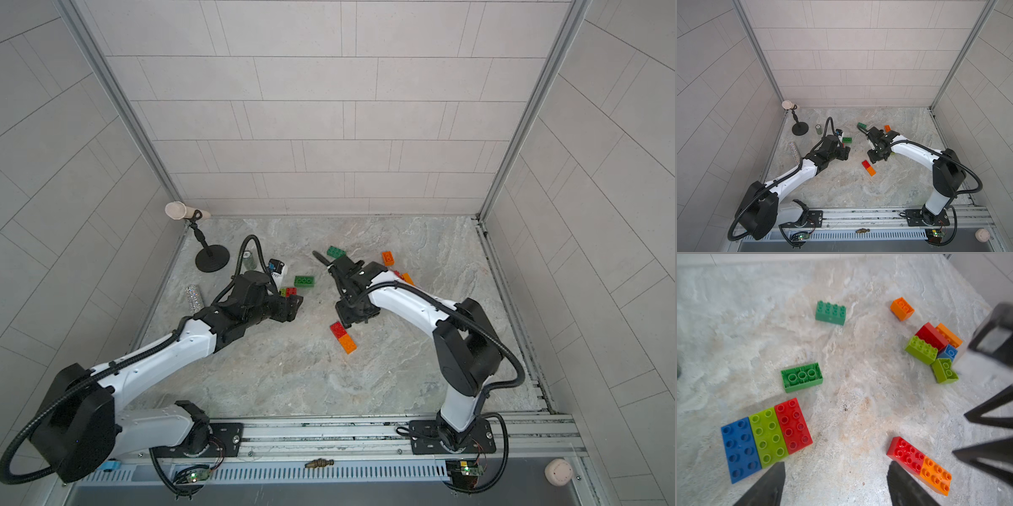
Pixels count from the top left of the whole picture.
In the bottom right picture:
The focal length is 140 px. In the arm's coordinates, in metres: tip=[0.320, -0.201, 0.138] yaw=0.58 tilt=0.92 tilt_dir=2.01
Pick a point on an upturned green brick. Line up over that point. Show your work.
Upturned green brick: pixel (801, 377)
Where the gripper would land: (821, 461)
Offset right in the image ≈ -0.040 m
Offset up in the image ≈ 0.120 m
Image right, in the arm's axes = (cos(yaw), sin(yaw)) = (cos(0.58), sin(0.58)) = (0.836, 0.548)
Image up, in the arm's axes = (-sin(yaw), cos(yaw)) = (-0.548, 0.836)
Move = offset right × image right + offset up × image up = -0.040 × (0.836, 0.548) + 0.120 × (-0.548, 0.836) = (-0.099, 0.078) m
Goal = tip + move = (0.320, -0.201) + (-0.099, 0.078) = (0.221, -0.123) m
Distance to move = √((-0.099)² + 0.078²) = 0.126 m
Lined up before moving (within 0.02 m)? 0.126 ≥ 0.02, so no
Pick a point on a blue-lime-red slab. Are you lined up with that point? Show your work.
Blue-lime-red slab: pixel (767, 439)
Where the gripper would land: (821, 461)
Offset right in the image ≈ -0.070 m
Offset up in the image ≈ 0.024 m
Image right, in the arm's axes = (cos(yaw), sin(yaw)) = (cos(0.58), sin(0.58)) = (0.836, 0.548)
Image up, in the arm's axes = (-sin(yaw), cos(yaw)) = (-0.548, 0.836)
Move = offset right × image right + offset up × image up = -0.070 × (0.836, 0.548) + 0.024 × (-0.548, 0.836) = (-0.072, -0.018) m
Goal = tip + move = (0.320, -0.201) + (-0.072, -0.018) = (0.248, -0.219) m
Distance to move = √((-0.072)² + (-0.018)²) = 0.074 m
Lined up (within 0.02 m)? 0.074 ≥ 0.02, so no
